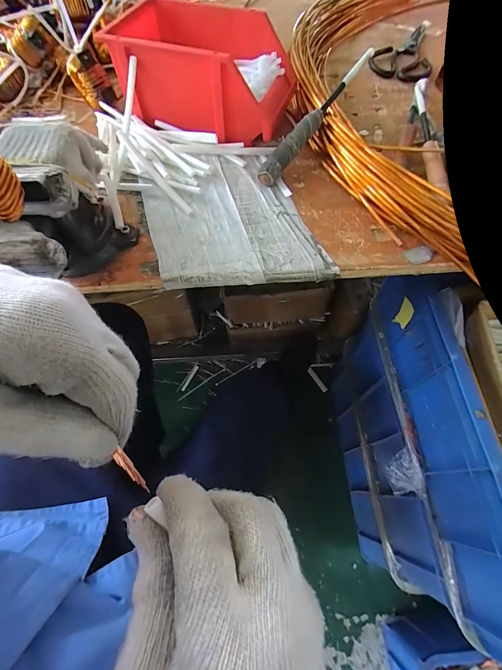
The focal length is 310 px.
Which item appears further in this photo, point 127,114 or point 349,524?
point 349,524

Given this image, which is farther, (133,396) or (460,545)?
(460,545)

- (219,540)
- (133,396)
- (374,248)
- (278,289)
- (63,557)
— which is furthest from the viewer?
(278,289)

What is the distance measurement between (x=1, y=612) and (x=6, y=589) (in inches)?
0.63

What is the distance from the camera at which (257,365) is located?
1.110 metres

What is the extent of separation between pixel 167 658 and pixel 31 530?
300 mm

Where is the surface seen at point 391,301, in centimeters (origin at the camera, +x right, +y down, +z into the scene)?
(28.4, -6.7, 62.6)

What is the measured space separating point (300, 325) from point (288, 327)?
43mm

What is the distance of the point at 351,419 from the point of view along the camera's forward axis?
1047mm

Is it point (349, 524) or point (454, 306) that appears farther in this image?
point (349, 524)

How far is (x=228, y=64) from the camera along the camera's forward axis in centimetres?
40.5

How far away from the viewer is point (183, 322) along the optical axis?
3.709 ft

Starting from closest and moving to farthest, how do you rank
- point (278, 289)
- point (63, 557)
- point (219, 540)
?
point (219, 540) → point (63, 557) → point (278, 289)

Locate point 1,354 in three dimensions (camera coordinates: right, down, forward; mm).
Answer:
(-100, 8, 125)

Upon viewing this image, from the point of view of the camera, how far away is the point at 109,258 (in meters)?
0.393

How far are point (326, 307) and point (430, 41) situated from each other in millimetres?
650

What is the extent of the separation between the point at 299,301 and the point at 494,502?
0.641m

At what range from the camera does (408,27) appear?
0.685 m

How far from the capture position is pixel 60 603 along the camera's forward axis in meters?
0.268

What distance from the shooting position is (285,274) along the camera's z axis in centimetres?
38.3

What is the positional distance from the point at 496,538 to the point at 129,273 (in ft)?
1.810

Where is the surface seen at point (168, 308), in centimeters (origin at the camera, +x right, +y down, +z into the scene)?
(-27.1, -8.6, 101.9)

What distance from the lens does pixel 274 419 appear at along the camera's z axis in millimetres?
1173
